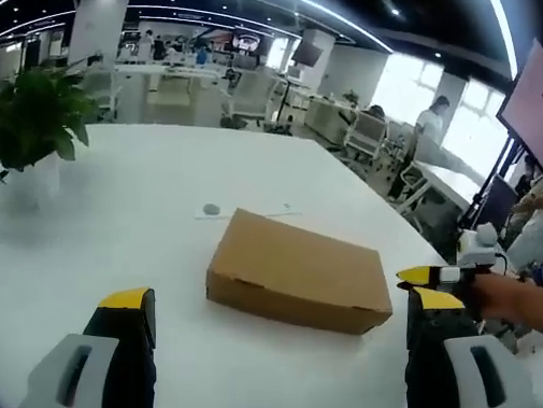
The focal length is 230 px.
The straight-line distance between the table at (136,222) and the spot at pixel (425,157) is 3.27 meters.
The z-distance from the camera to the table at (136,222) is 0.43 meters.
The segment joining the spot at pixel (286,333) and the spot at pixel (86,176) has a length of 0.63 meters.
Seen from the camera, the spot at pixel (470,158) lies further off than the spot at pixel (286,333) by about 3.01 meters.
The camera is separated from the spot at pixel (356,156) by 3.60 meters.
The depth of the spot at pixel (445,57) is 3.29 meters.
